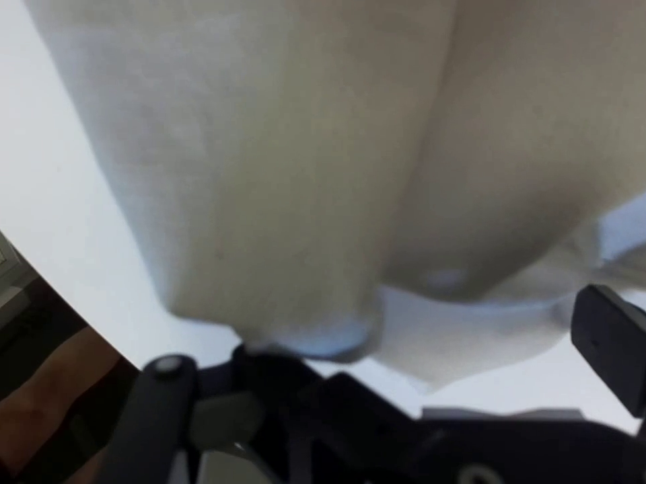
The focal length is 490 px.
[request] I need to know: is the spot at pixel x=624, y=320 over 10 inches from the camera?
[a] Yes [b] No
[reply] [b]
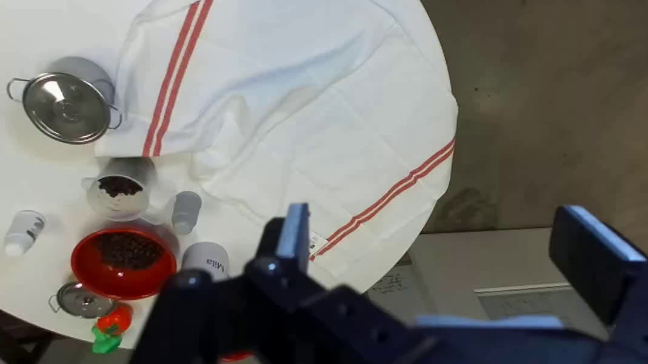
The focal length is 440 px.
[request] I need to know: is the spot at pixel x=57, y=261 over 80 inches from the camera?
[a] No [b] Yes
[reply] [a]
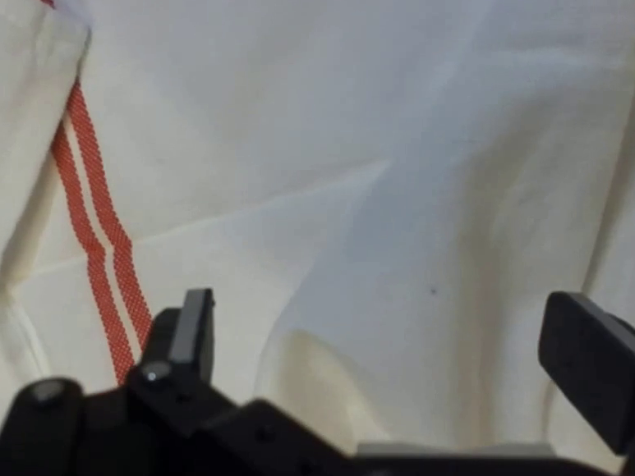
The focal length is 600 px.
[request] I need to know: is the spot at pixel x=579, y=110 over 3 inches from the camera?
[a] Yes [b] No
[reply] [a]
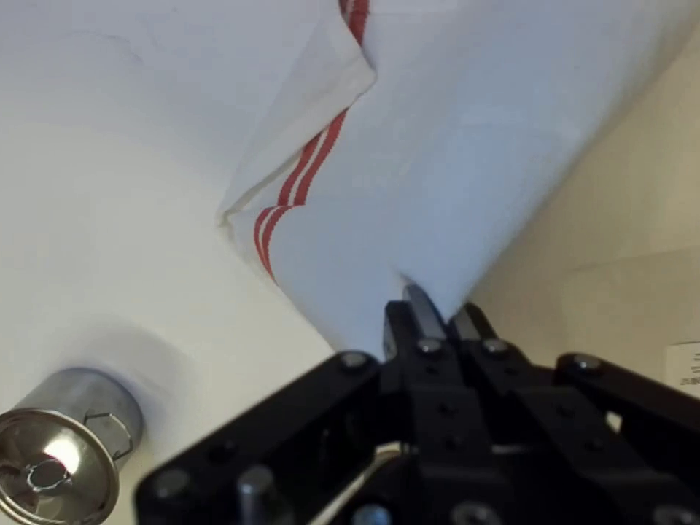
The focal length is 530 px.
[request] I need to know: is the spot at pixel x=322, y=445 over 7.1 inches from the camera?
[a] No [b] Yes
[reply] [a]
